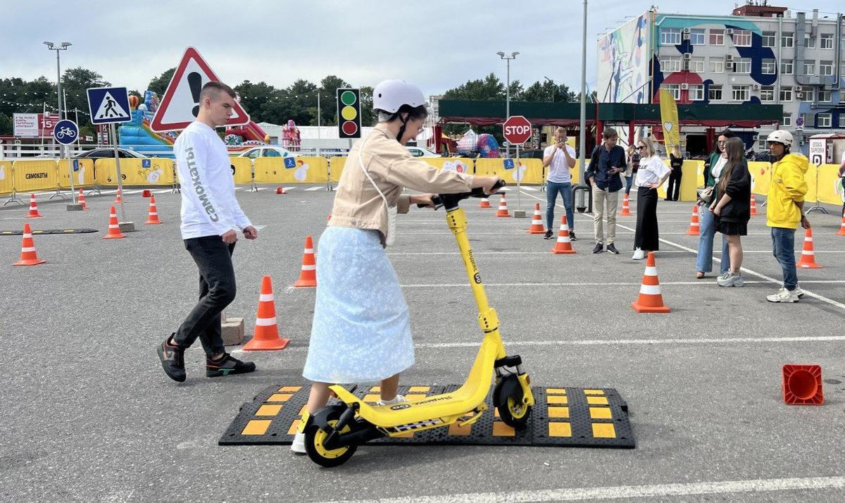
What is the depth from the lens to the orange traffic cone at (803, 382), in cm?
458.6
